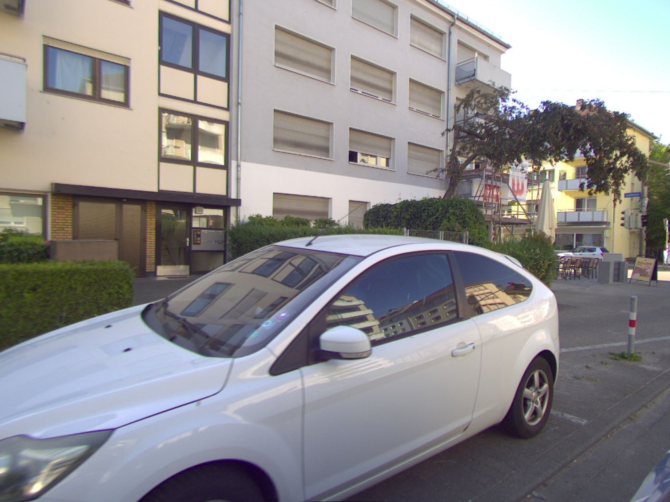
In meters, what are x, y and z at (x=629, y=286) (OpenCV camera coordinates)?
(10.06, 1.17, 13.90)

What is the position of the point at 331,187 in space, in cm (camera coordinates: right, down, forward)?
(-13, -238, 1610)

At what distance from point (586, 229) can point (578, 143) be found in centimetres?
2967

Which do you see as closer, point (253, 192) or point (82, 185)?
point (82, 185)

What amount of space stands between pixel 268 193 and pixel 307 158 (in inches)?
84.2

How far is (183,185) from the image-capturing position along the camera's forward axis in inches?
507

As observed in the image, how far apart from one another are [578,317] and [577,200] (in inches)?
1365

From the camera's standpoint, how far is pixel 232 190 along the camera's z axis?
44.8ft

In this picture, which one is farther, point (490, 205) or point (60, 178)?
point (490, 205)

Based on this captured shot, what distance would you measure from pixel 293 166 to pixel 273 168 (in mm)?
830

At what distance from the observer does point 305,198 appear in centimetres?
1564

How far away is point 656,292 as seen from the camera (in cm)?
1264

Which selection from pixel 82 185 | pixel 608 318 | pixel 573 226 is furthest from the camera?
pixel 573 226

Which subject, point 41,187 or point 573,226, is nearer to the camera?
point 41,187

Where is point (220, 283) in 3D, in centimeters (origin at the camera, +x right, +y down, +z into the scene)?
(-82, 22, 299)

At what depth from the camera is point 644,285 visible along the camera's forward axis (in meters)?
14.5

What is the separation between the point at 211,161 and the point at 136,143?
3.17 meters

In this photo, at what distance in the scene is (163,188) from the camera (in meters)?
12.5

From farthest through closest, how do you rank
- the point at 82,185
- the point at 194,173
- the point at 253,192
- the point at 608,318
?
the point at 253,192
the point at 194,173
the point at 82,185
the point at 608,318

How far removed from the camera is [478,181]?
784 inches

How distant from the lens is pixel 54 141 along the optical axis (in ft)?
35.4

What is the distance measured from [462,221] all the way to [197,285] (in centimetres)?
863

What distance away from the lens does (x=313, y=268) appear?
2.34m
